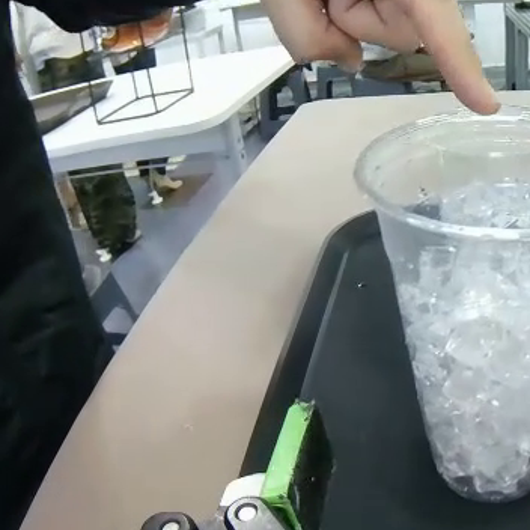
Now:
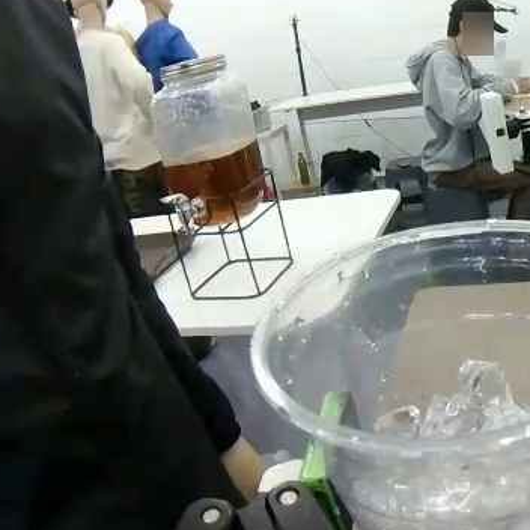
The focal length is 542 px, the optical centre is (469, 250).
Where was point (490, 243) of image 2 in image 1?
moved
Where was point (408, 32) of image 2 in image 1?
out of view
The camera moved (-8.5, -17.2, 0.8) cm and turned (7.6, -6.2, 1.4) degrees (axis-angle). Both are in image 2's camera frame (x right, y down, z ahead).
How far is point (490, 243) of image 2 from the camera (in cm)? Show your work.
Match in image 1: it moved, so can't triangulate
Depth ≈ 16.3 cm
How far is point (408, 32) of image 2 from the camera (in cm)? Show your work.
Match in image 1: out of view, so can't triangulate
Depth ≈ 362.7 cm
